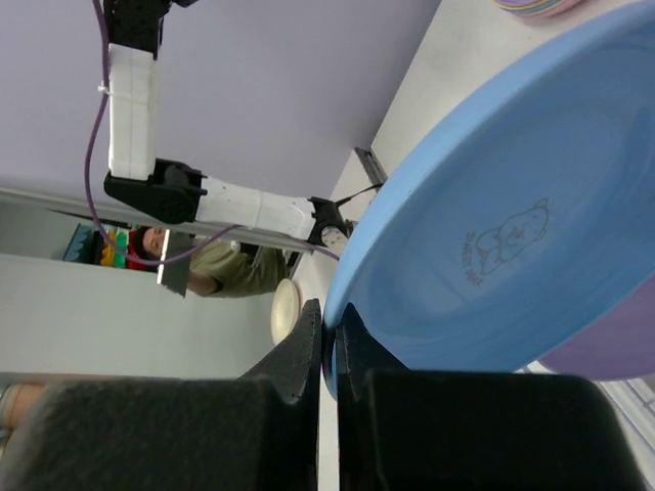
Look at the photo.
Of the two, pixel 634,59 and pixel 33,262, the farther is pixel 33,262.
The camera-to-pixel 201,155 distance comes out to 91 centimetres.
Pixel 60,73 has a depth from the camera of 72 centimetres.
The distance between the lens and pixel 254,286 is 202 centimetres.
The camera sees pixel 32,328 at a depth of 227 centimetres.
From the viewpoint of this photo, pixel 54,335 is 231 centimetres away.
